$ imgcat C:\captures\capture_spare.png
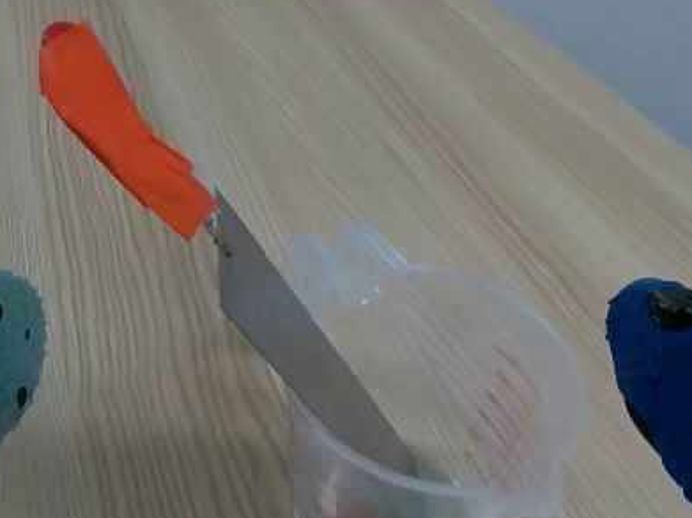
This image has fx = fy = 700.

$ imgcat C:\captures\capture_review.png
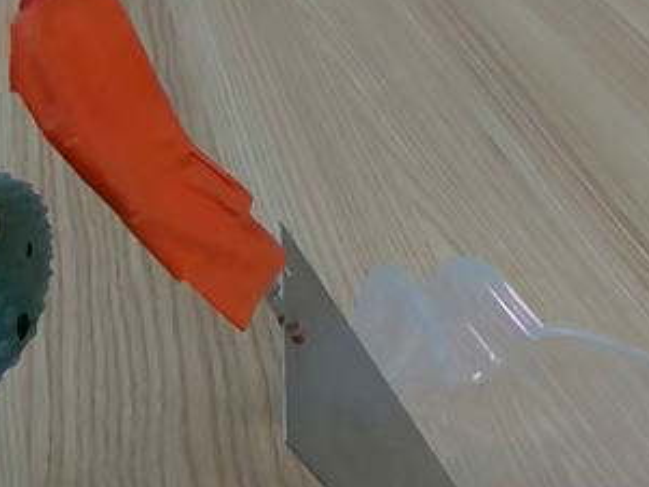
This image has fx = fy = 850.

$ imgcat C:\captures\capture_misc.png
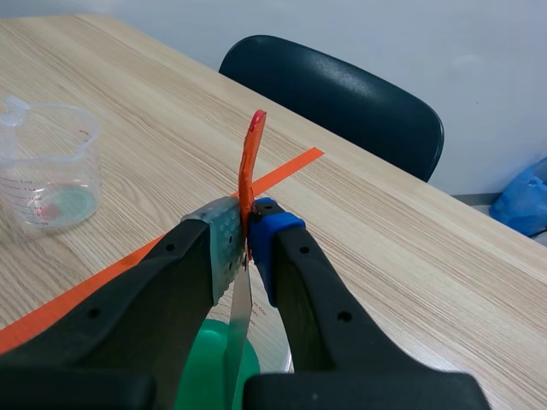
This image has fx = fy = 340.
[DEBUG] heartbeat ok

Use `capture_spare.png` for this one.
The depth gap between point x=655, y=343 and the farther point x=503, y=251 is 0.30m.
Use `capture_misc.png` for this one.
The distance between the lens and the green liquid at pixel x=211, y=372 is 0.22m.
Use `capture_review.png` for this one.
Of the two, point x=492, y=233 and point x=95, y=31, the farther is point x=492, y=233.
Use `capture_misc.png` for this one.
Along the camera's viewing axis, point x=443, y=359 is 0.28m out.
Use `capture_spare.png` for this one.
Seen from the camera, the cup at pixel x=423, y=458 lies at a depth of 0.28m.
